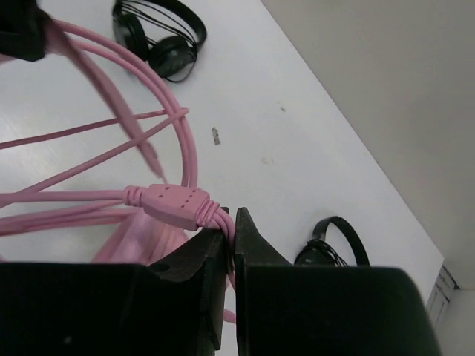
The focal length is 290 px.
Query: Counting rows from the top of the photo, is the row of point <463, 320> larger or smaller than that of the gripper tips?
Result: larger
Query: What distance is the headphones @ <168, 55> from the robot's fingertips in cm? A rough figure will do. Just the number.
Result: 35
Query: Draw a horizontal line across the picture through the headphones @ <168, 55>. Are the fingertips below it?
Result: yes
